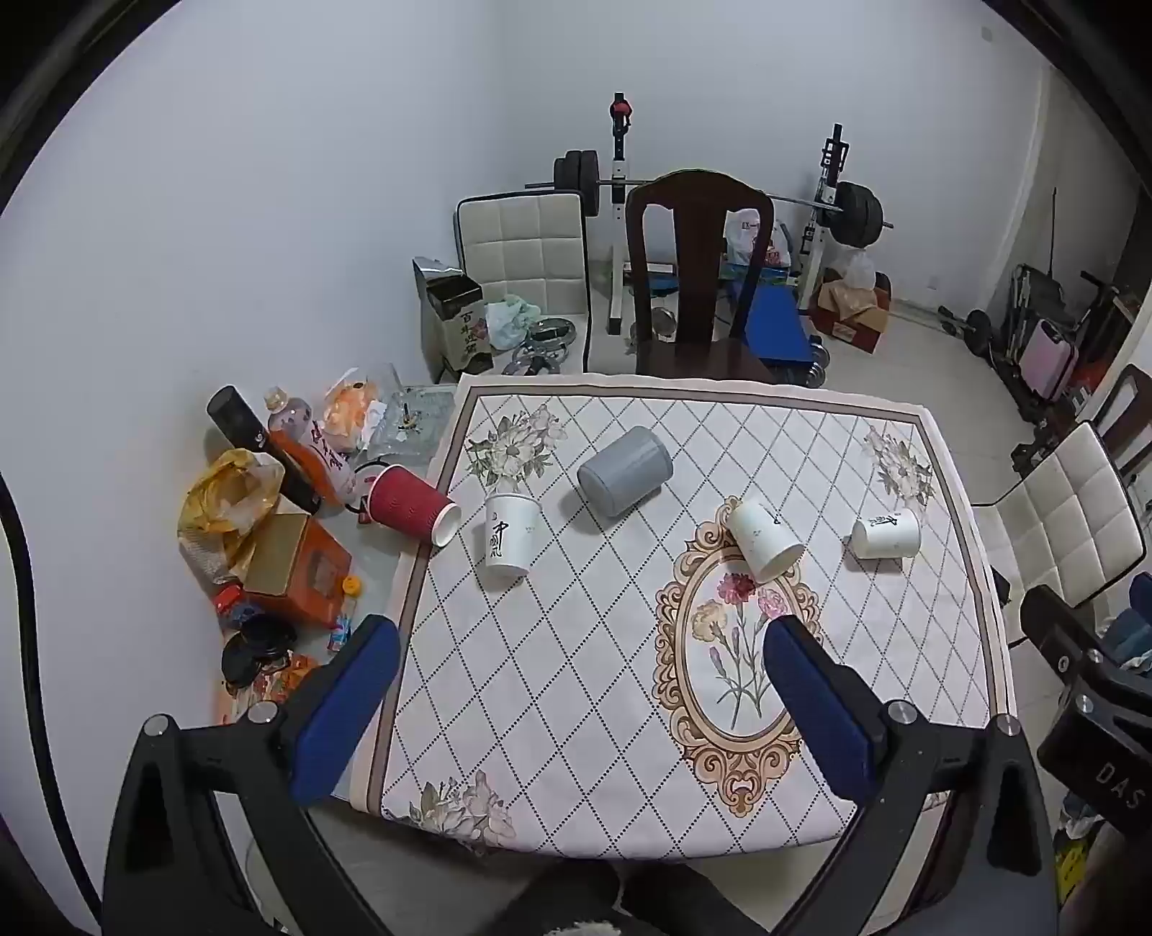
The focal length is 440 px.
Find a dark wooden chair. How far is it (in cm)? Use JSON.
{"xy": [695, 273], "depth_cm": 112.3}
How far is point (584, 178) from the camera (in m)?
1.507
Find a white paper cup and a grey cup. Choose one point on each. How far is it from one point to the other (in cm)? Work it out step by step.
White paper cup: at (510, 537), depth ≈ 50.9 cm
Grey cup: at (625, 469), depth ≈ 53.3 cm
Gap across the image ≈ 15.8 cm
Depth gap = 53.3 - 50.9 = 2.4 cm
Distance = √(gap across the image² + depth gap²) = √(15.8² + 2.4²) = 16.0 cm
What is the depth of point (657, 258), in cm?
216.2
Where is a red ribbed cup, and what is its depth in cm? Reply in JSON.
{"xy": [412, 502], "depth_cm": 53.1}
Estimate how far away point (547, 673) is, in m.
0.468
